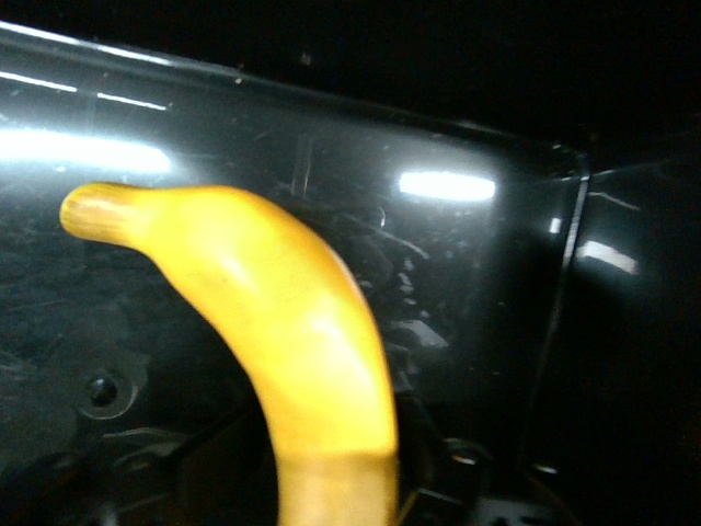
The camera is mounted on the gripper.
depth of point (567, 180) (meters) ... 0.147
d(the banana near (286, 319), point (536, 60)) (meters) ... 0.091
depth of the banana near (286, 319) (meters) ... 0.106
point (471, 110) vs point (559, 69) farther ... point (471, 110)
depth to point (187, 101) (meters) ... 0.133
